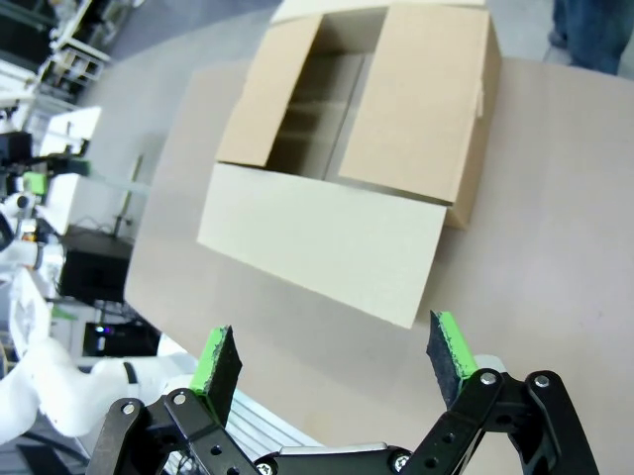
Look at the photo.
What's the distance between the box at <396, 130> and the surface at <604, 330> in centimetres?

Approximately 32.1 centimeters.

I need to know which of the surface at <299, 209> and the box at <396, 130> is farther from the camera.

The surface at <299, 209>.

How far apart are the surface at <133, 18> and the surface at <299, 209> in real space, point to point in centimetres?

Approximately 446.0 centimeters.

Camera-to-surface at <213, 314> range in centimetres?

Approximately 61.3 centimeters.

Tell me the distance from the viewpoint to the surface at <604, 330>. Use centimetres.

Approximately 30.2 centimeters.

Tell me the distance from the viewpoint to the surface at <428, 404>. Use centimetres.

Approximately 40.0 centimeters.

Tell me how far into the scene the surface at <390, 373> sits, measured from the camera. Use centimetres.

Approximately 43.3 centimeters.

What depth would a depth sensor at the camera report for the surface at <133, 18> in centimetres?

Approximately 327.6 centimeters.

